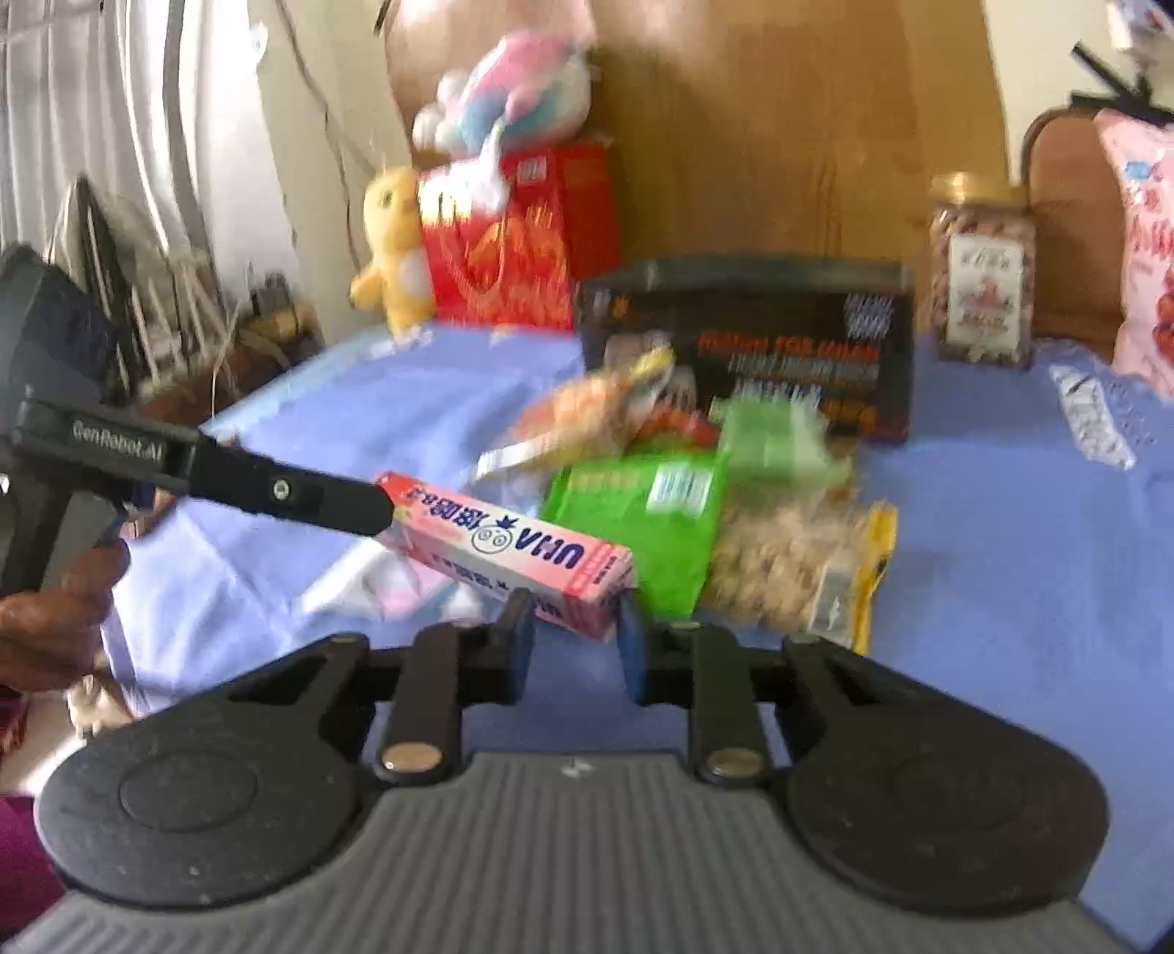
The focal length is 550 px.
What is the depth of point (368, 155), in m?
0.728
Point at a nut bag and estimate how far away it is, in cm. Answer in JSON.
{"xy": [793, 573], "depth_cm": 17.7}
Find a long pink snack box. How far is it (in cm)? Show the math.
Position in the image: (507, 547)
Edges: (487, 594), (514, 512)
Size in the image = √((514 − 487)² + (594 − 512)²) = 86 px
Physical size ≈ 2.6 cm
Depth = focal length × physical size ÷ size in the image = 550 × 2.6 ÷ 86 = 16.6 cm
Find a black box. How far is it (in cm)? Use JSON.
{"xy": [756, 346], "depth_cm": 27.7}
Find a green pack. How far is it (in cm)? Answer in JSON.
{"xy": [639, 522], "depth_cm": 20.3}
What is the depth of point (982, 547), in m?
0.180
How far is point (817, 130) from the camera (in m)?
0.405
